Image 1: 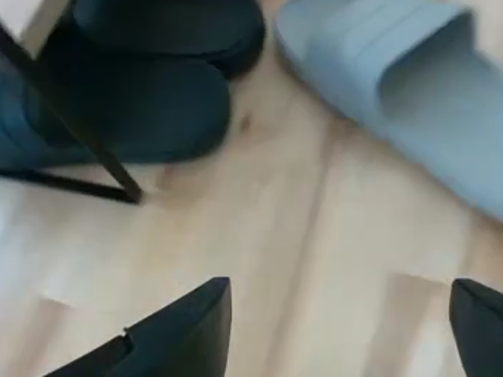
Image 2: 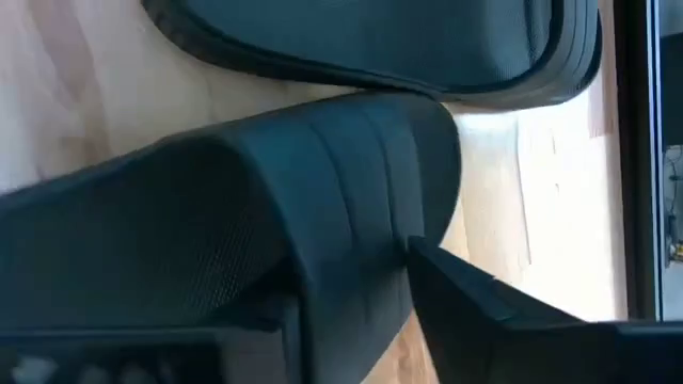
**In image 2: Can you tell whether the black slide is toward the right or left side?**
Right.

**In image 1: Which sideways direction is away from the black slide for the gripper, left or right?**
Right.

